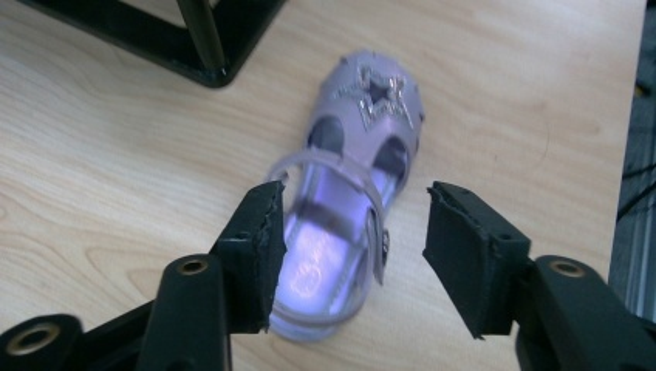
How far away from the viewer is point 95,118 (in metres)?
0.219

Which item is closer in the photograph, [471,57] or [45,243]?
[45,243]

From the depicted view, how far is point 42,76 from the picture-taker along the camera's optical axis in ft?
0.740

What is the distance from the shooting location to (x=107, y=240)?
7.70 inches

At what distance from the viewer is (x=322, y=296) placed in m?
0.178

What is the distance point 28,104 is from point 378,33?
0.809 feet

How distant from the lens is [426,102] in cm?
24.2

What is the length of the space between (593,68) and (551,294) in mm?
287

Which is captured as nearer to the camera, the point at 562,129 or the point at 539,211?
the point at 539,211

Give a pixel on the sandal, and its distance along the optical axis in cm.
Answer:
(345, 201), 19.2 cm

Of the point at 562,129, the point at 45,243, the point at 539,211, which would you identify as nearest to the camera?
the point at 45,243

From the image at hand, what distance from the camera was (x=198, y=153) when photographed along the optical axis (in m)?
0.217

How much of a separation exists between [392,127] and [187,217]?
0.431 ft

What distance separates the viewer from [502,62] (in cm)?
25.9

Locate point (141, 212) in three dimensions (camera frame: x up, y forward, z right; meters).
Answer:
(-0.017, 0.202, -0.112)

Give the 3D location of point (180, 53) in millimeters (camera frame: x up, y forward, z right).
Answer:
(89, 225, -99)

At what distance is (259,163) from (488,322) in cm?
17.1

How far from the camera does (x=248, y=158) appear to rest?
21.8 cm
